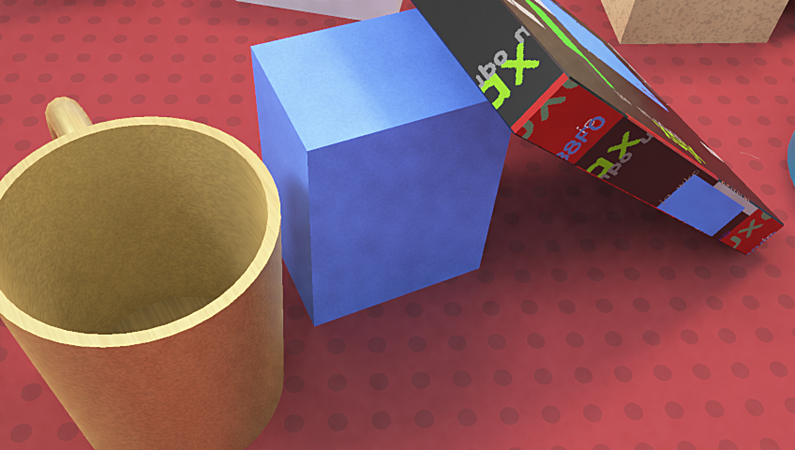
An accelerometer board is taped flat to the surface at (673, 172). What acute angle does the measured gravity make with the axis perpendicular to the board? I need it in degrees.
90°
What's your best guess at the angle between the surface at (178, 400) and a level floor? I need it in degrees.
88°
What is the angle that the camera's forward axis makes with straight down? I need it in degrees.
40°
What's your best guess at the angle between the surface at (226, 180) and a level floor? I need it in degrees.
88°
